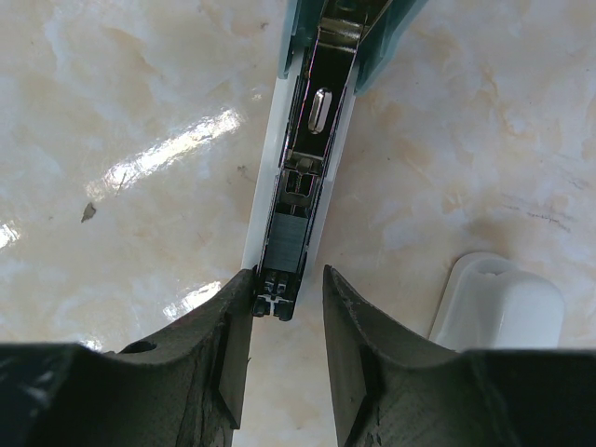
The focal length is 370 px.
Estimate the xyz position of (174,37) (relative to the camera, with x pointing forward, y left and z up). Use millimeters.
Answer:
(133, 45, 70)

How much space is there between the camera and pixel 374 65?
10.8cm

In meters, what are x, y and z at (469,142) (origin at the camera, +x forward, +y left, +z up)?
(0.150, -0.071, 0.035)

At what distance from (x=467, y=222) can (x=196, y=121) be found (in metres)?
0.12

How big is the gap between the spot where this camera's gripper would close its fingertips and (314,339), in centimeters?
4.2

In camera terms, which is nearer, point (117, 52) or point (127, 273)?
point (117, 52)

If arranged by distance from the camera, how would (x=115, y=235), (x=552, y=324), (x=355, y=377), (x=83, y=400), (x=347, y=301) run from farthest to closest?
1. (x=115, y=235)
2. (x=552, y=324)
3. (x=347, y=301)
4. (x=355, y=377)
5. (x=83, y=400)

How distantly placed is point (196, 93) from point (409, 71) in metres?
0.08

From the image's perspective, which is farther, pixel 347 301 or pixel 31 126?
pixel 31 126

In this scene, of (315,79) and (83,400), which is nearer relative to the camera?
(83,400)

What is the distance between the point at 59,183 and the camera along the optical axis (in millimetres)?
145

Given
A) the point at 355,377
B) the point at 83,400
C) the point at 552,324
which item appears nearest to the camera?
the point at 83,400

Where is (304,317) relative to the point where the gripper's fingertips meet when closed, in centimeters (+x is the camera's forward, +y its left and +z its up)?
(1.9, -0.7, -2.2)

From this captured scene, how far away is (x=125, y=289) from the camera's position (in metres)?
0.16

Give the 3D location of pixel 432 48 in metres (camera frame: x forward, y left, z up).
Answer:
(0.139, -0.052, 0.068)

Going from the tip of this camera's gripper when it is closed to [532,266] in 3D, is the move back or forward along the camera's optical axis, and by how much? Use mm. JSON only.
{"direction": "forward", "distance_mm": 19}

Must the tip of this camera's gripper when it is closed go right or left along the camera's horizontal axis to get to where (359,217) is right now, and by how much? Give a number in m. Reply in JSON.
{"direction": "right", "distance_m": 0.030}

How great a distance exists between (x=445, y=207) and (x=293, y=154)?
0.08 meters

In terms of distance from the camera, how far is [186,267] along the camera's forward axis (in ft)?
0.52

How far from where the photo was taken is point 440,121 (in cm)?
14.7

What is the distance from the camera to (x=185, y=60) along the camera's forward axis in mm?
136

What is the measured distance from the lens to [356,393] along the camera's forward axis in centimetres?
7.2

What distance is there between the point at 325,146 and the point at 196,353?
76 mm

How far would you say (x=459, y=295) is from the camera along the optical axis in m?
0.15

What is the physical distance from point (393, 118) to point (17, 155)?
14.9 cm

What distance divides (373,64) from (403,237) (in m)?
0.08

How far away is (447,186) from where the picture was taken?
0.508 feet
